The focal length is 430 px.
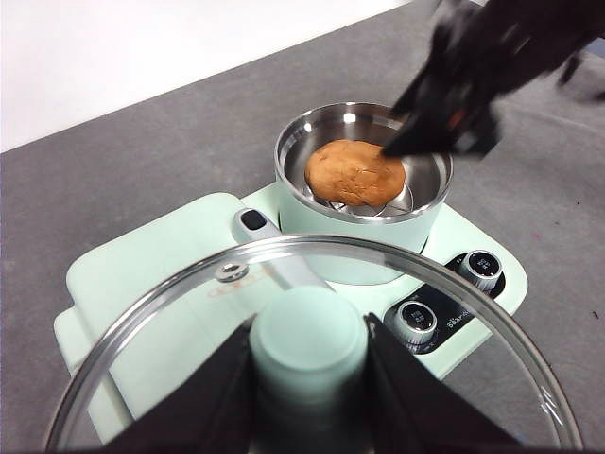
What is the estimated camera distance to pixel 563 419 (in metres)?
0.131

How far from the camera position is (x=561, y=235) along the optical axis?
51.0 centimetres

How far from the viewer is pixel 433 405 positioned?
0.076 metres

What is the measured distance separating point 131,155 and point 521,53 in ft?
1.572

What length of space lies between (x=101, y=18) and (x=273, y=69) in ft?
0.890

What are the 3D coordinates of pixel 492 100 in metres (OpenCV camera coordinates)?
(0.140, -0.097, 0.329)

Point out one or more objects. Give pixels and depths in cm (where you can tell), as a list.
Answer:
- orange-brown potato [354,174]: 37.9 cm
- glass lid [313,331]
- small steamer [359,248]: 18.8 cm

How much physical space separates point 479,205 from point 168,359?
0.407 meters

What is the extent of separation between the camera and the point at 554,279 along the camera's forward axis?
18.47 inches

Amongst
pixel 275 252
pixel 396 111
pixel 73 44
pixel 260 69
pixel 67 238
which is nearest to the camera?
pixel 275 252

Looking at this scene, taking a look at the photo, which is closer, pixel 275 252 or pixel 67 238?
pixel 275 252

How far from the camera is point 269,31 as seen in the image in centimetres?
74.3

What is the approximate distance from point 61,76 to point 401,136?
473 mm

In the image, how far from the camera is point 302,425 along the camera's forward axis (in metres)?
0.103

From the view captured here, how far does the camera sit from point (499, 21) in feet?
0.966

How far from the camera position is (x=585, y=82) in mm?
728

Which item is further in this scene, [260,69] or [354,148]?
[260,69]

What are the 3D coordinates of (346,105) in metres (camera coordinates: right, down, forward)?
(0.036, -0.119, 0.420)
